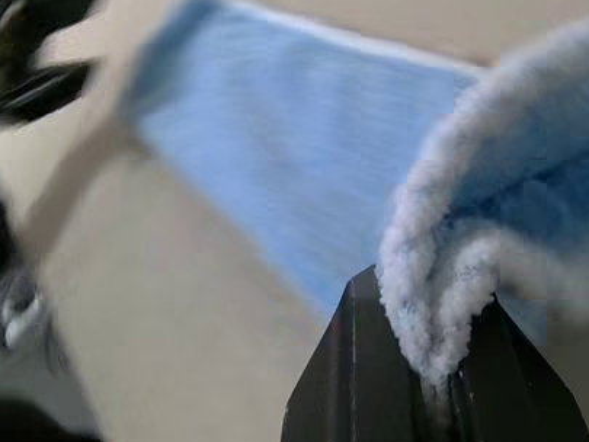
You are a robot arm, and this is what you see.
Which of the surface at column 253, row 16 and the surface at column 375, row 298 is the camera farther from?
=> Farther: the surface at column 253, row 16
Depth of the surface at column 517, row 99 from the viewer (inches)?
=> Its depth is about 2.6 in.
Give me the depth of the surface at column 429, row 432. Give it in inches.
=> 2.4 in.
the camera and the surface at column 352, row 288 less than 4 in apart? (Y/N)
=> Y
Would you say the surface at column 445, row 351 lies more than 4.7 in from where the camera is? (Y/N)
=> N
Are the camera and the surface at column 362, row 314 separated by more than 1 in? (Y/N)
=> Y
